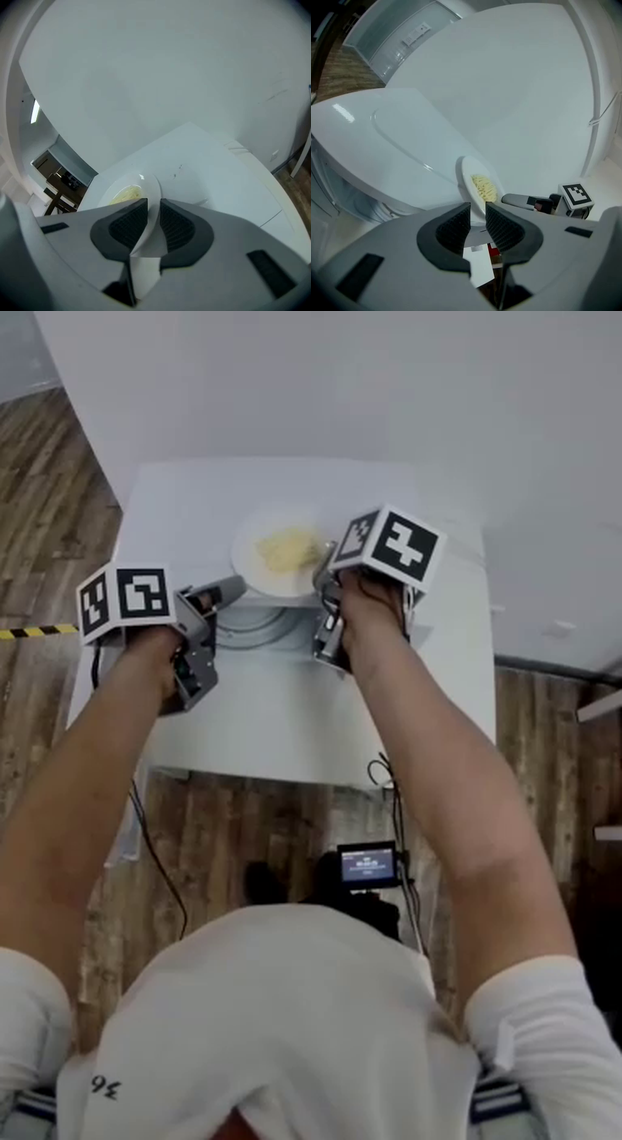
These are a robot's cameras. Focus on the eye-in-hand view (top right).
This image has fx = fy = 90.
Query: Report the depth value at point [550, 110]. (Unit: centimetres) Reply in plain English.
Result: Point [550, 110] sits 38.1 cm from the camera.
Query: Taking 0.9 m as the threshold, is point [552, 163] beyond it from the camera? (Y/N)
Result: N
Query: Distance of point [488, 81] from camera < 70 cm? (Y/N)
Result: Y
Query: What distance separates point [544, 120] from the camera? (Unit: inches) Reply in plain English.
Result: The distance from the camera to point [544, 120] is 16.2 in.
